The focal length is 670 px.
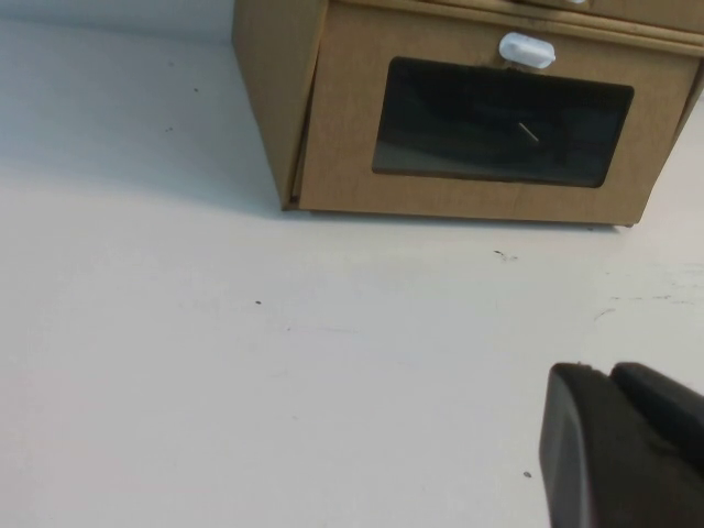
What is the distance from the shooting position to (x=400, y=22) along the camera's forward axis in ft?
1.301

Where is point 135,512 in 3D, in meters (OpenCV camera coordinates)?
(-0.079, 0.090, 0.252)

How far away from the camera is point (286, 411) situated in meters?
0.307

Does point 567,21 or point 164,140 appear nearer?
point 567,21

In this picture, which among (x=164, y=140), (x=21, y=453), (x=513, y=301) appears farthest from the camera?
(x=164, y=140)

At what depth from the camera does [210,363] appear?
0.323 m

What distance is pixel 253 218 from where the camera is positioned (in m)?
0.440

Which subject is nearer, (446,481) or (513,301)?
(446,481)

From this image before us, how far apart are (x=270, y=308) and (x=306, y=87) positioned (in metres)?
0.140

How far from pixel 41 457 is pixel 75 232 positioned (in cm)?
16.1

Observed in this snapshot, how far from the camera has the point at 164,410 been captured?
0.294 metres

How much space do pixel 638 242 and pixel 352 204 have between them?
230mm

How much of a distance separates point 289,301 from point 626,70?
0.279 meters

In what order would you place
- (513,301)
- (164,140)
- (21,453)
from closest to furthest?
(21,453)
(513,301)
(164,140)

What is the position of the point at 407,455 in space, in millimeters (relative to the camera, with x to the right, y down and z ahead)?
(27, 83, 299)

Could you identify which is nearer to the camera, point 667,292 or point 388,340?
point 388,340

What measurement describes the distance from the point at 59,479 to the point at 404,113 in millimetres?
288

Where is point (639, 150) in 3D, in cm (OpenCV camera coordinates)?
(21.2, -8.7, 49.0)

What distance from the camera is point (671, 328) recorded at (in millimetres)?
427

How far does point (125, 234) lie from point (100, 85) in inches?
8.99

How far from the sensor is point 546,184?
0.486 m

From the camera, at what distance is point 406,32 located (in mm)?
400

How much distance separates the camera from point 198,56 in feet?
2.204
